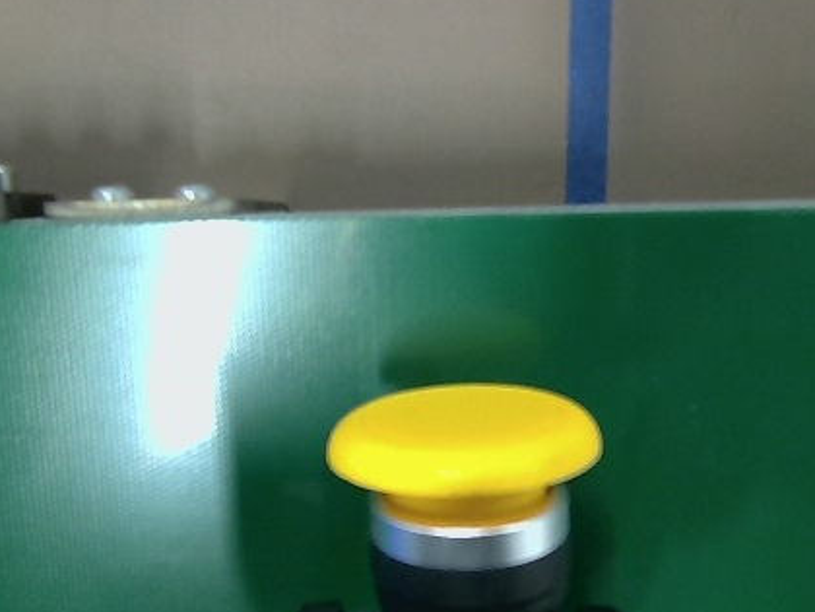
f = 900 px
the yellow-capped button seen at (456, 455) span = 41mm
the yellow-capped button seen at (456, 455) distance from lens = 128mm
